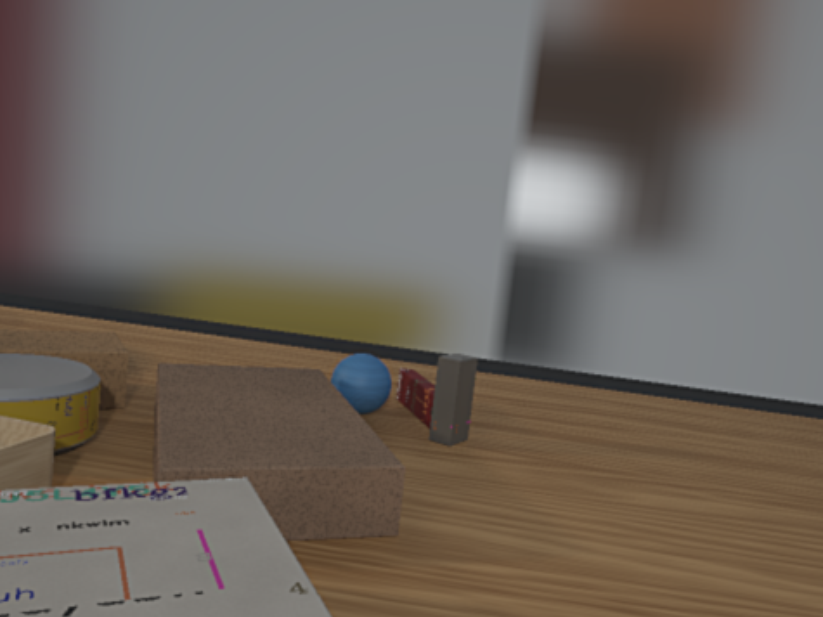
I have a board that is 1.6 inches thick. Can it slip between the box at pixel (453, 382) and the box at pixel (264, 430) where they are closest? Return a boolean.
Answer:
true
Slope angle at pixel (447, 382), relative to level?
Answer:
89 degrees
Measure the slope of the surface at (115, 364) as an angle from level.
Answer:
90 degrees
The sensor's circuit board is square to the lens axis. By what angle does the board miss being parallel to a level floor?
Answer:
83 degrees
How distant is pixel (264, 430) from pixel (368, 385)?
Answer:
5.8 inches
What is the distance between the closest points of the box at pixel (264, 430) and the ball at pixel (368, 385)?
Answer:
0.4 inches
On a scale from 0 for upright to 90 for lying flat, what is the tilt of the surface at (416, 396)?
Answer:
1 degree
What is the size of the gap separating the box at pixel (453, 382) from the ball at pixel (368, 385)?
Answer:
1.8 inches
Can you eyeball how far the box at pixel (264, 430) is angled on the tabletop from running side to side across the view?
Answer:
72 degrees
